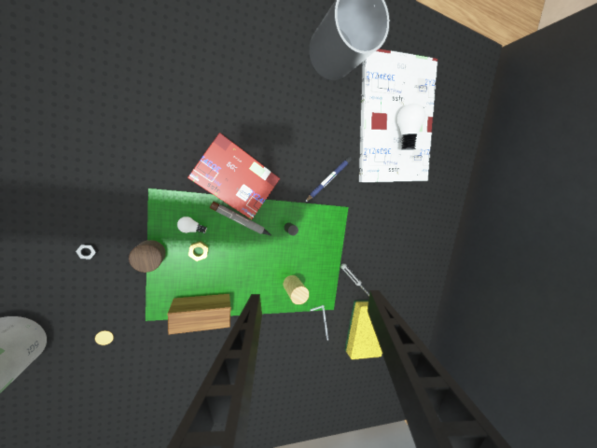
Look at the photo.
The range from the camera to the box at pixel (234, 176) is 14.3 in.
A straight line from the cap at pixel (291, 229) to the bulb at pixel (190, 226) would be 6.1 in long.
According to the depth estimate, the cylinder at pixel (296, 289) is 15.6 in from the camera.
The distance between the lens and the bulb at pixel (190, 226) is 14.1 in.
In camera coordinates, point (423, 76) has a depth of 17.7 in.
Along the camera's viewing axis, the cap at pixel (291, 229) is 15.8 in out.
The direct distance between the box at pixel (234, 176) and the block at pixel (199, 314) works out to 8.2 in.
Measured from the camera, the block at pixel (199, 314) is 14.0 in away.
